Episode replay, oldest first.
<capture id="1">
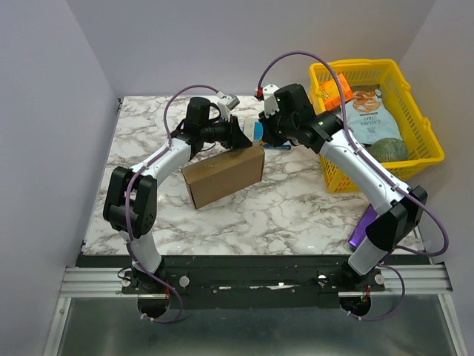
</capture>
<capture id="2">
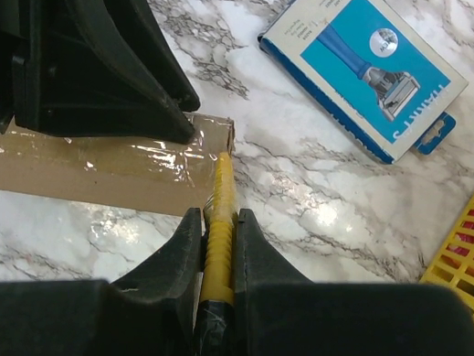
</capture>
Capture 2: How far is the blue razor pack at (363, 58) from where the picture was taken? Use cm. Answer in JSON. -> {"value_cm": 36.6}
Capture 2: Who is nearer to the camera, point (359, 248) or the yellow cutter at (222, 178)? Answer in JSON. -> {"value": "yellow cutter at (222, 178)"}
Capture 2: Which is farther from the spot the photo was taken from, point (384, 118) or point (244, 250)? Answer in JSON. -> {"value": "point (384, 118)"}
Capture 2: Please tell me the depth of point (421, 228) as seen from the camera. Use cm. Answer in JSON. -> {"value_cm": 40.2}
